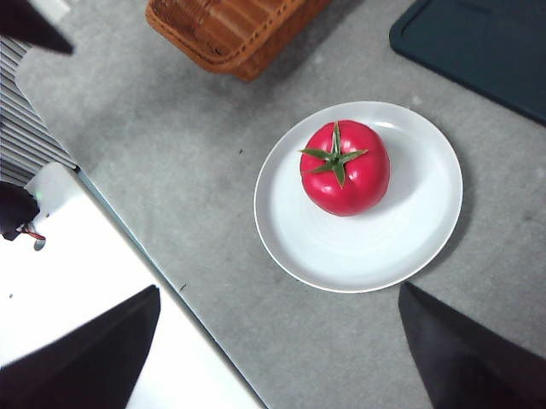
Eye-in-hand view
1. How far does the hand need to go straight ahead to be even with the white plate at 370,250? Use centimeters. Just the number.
19.3
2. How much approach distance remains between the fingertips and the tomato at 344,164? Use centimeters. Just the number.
19.0
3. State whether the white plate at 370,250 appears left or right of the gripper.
right
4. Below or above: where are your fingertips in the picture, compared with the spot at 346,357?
above
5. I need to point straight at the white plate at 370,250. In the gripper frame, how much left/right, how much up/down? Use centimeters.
7.9 to the right; 8.8 down
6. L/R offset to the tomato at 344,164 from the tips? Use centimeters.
5.0 to the right
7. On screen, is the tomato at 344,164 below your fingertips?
no
